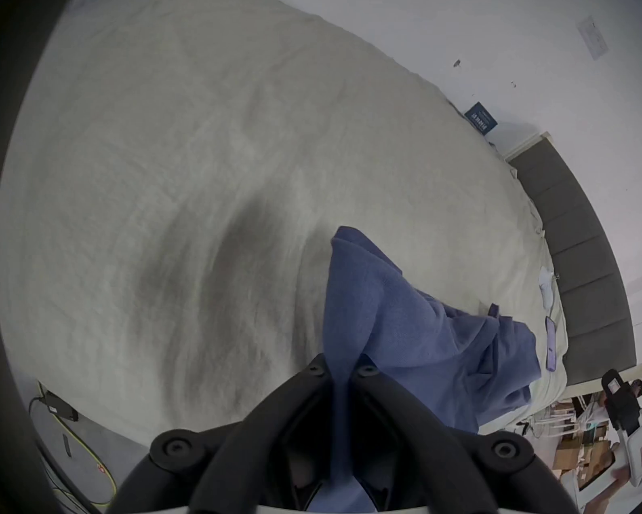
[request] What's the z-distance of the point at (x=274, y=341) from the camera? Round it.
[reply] 15 cm
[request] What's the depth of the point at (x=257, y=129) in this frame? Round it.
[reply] 20 cm
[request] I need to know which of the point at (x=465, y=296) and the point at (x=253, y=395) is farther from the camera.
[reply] the point at (x=465, y=296)
